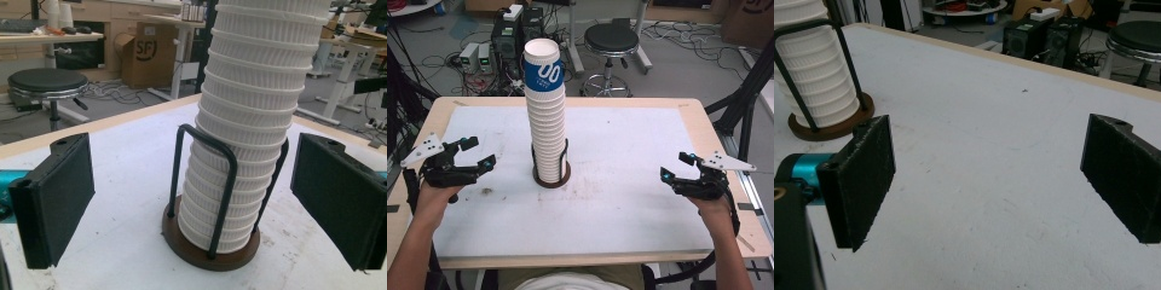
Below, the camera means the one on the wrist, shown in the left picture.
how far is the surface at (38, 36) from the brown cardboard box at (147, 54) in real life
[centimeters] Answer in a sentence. From the brown cardboard box at (147, 54) to the surface at (38, 36) it is 143.5 cm.
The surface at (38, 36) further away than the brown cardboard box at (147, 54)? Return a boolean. false
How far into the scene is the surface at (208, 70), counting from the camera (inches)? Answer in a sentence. The surface at (208, 70) sits 7.9 in from the camera.
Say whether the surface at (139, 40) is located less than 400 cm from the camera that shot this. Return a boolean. true
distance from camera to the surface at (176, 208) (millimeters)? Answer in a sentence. The surface at (176, 208) appears at a camera distance of 298 mm.
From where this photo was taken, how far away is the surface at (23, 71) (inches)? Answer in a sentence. Measured from the camera, the surface at (23, 71) is 42.1 in away.
